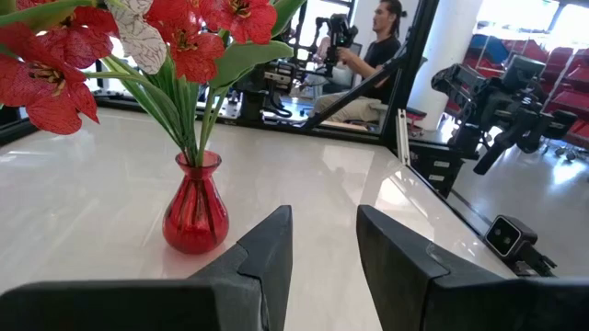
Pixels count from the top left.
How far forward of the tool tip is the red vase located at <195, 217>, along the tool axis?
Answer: Something like 17.1 centimetres.
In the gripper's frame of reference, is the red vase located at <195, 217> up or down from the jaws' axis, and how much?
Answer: In gripper coordinates, the vertical correction needed to align with the red vase located at <195, 217> is 9.5 centimetres down.
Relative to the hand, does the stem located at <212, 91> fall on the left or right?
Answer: Pretty sure it's left.
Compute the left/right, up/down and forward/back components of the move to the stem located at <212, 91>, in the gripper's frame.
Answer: Measured from the fingertips in the gripper's own frame, the stem located at <212, 91> lies 7.0 centimetres to the left, 3.5 centimetres up and 11.7 centimetres forward.
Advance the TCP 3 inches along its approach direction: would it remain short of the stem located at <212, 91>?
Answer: Yes.
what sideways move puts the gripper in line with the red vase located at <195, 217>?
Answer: For the red vase located at <195, 217>: 11.5 centimetres to the left.
